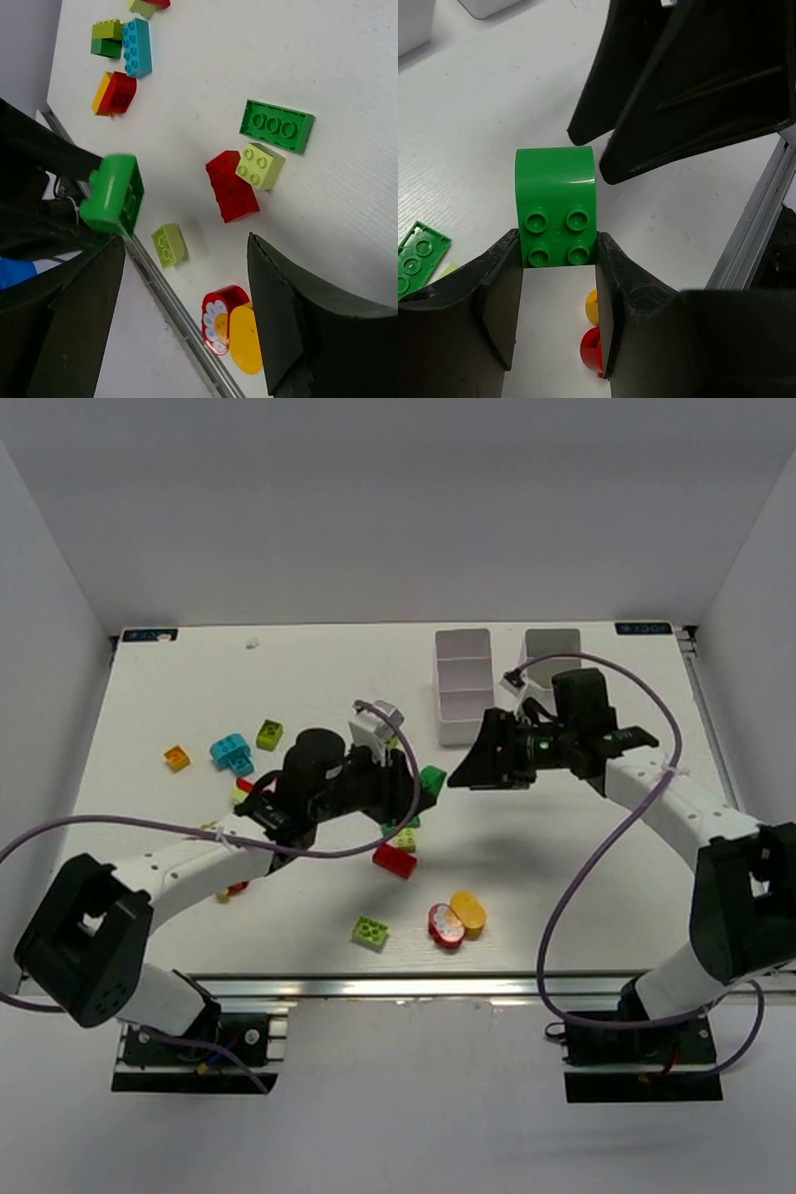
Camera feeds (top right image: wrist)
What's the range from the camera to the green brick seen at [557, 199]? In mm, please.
126 mm or so.
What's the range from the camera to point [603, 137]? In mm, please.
388 mm or so.
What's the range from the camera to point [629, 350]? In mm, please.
61 mm or so.
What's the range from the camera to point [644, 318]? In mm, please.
48 mm or so.
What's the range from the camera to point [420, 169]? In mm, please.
271 mm or so.
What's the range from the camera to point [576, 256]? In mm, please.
137 mm or so.
